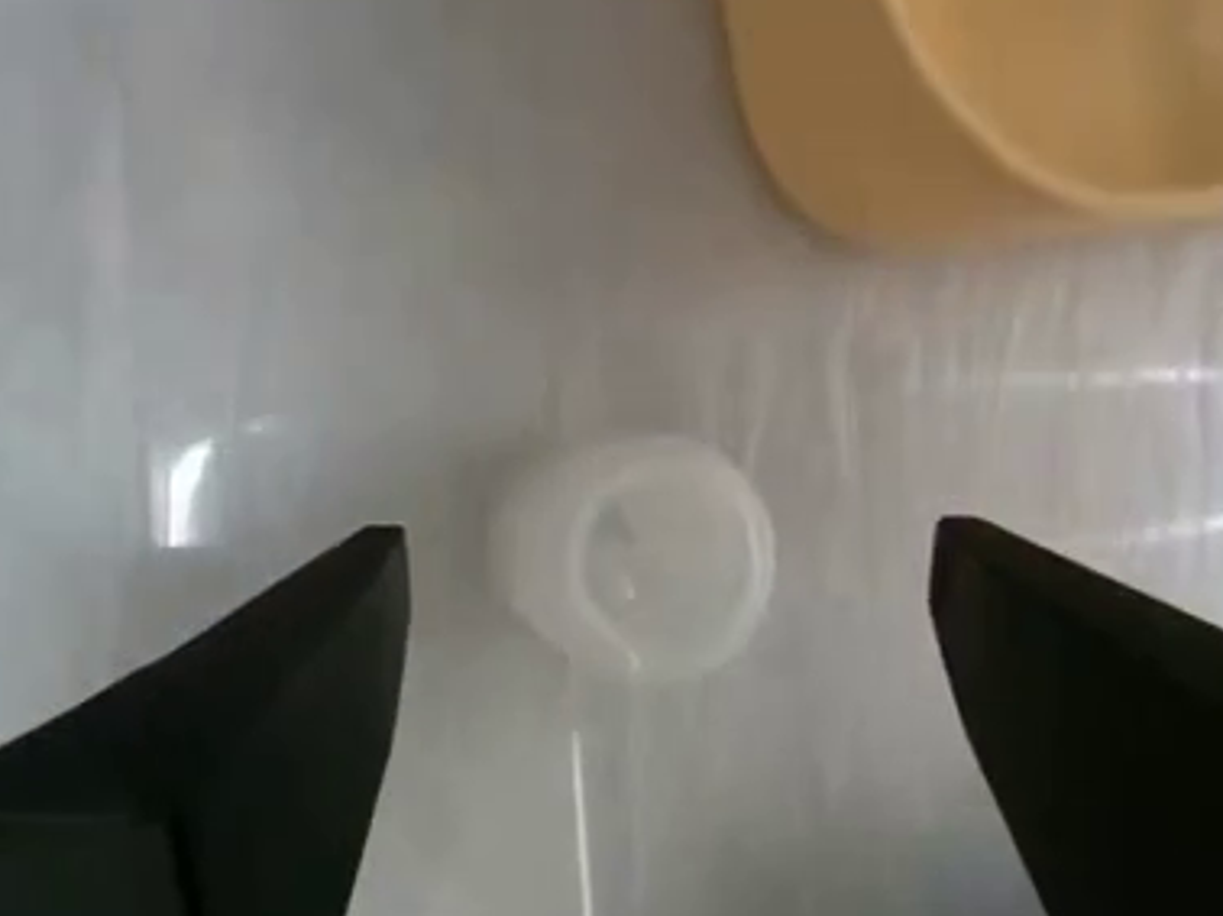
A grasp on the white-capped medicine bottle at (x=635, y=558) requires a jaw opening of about 2.0 in.
